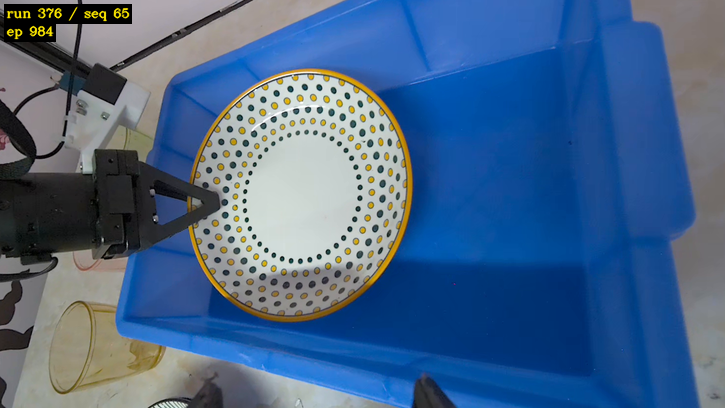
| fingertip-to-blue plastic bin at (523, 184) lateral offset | 15.1 cm to the right |
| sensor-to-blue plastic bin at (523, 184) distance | 23.6 cm |
